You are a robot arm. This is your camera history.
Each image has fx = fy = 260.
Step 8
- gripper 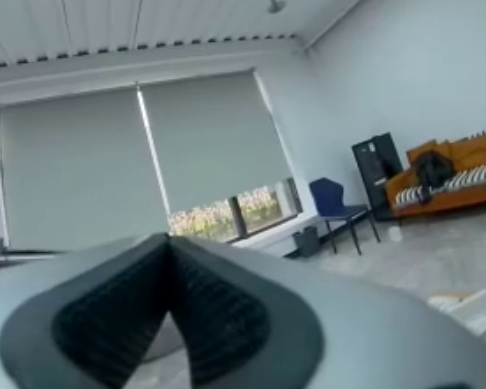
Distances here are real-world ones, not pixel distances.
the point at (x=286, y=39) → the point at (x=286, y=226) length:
283 centimeters
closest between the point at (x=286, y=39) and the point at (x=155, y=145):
The point at (x=155, y=145)
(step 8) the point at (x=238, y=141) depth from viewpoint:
353 centimeters
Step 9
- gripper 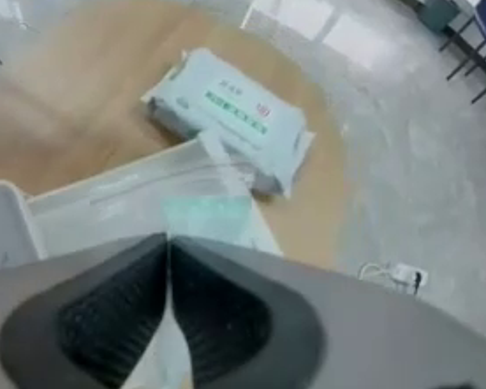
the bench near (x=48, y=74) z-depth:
27 centimeters
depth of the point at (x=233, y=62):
39 centimeters
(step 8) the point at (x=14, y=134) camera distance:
226 centimeters
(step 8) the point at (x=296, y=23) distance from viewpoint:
343 centimeters
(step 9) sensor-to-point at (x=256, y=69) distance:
40 centimeters
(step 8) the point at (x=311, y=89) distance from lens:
406 centimeters
